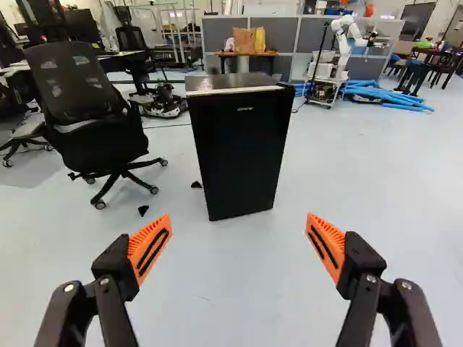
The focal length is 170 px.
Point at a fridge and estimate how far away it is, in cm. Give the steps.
Position in the image: (237, 148)
Opposite edges: (195, 147), (287, 132)
Size in pixels = √((287 - 195)² + (147 - 132)²) = 93 px
Actual size ≈ 44.7 cm
Distance = focal length × actual size / size in pixels = 170 × 44.7 / 93 = 81.7 cm
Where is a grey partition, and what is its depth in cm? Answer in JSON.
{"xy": [216, 36], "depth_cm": 296.9}
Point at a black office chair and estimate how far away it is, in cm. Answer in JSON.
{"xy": [90, 108], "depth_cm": 102.6}
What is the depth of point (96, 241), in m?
1.055
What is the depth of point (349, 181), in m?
1.459
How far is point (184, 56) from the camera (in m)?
5.310
